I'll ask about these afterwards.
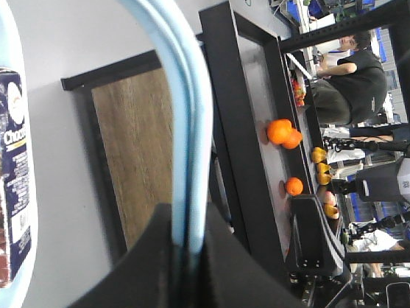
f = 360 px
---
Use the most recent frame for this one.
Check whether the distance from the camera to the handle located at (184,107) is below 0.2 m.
yep

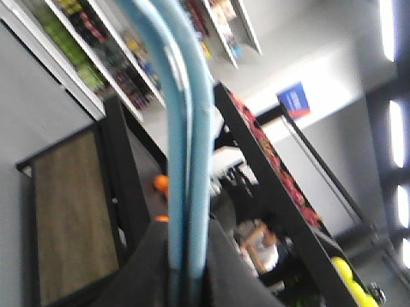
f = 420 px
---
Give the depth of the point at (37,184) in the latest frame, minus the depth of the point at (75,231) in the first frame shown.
0.67 m

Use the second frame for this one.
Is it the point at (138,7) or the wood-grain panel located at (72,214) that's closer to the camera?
the point at (138,7)

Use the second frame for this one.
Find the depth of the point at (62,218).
1.77 m

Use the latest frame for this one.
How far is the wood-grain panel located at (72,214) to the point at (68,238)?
0.10 m

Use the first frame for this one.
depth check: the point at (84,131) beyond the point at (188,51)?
yep

